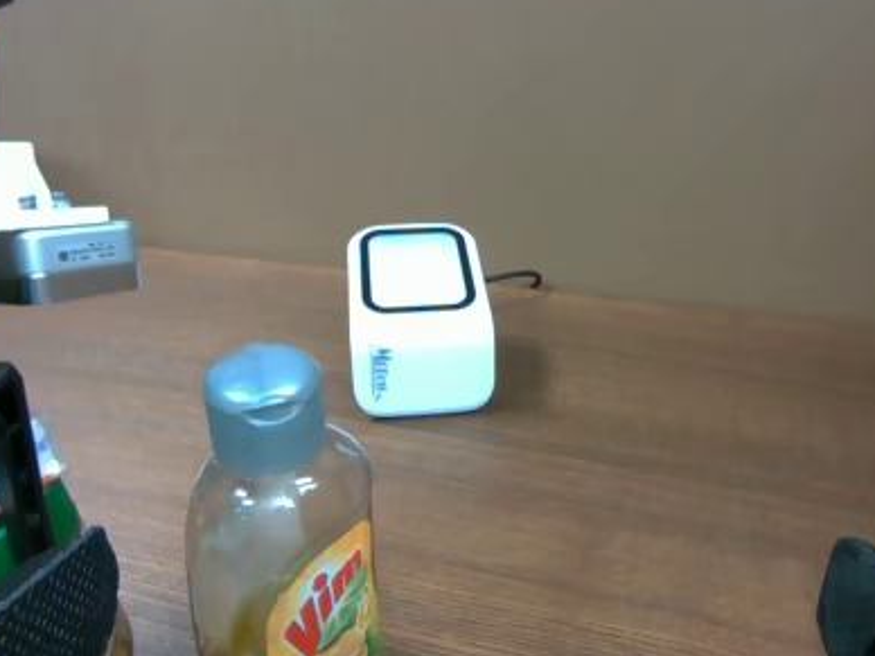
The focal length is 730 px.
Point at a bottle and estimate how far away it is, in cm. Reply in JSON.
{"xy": [278, 521], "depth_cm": 19.8}
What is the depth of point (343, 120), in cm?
63.1
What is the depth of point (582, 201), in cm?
60.8
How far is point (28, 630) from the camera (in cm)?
7.6
